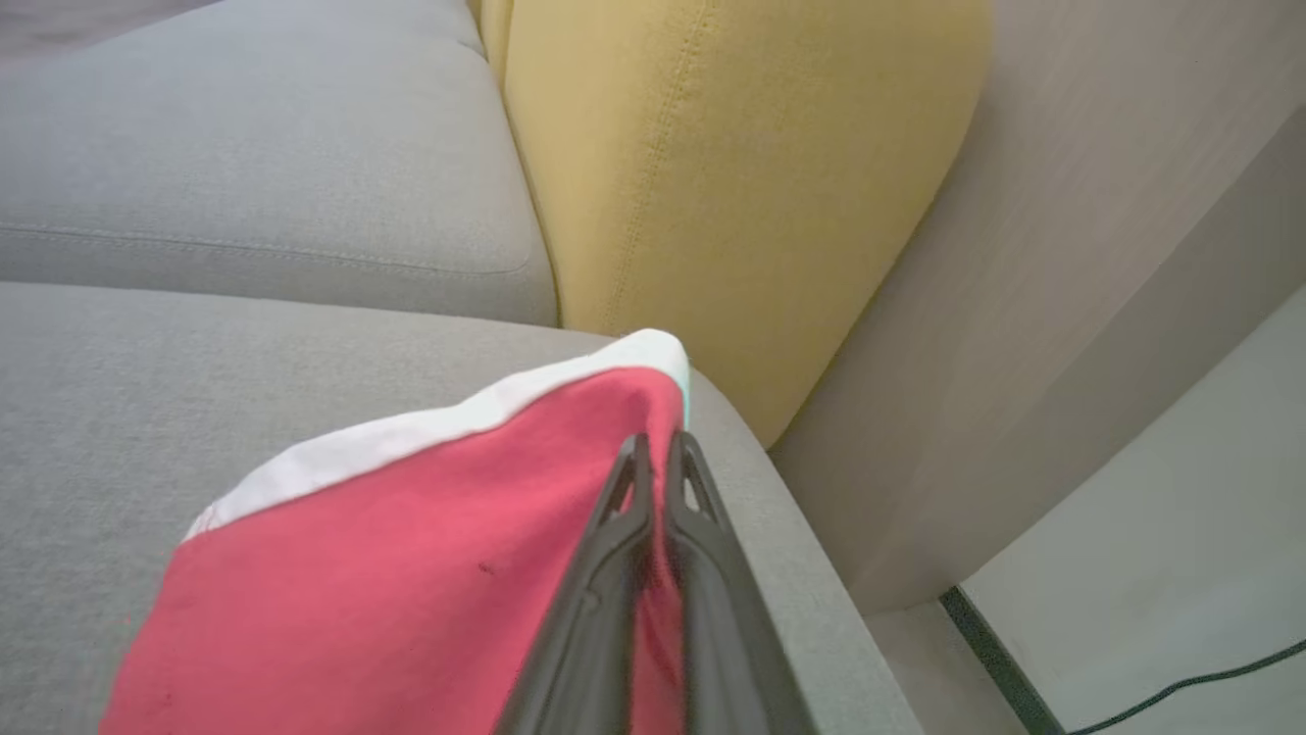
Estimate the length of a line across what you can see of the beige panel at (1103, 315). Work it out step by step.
Actual size ≈ 32.4 cm
Edges: (922, 226), (1209, 368)
Size in pixels = √((1209 − 922)² + (368 − 226)²) = 320 px
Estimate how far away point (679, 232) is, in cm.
41.9
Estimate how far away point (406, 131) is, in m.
0.61
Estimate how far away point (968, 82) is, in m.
0.40
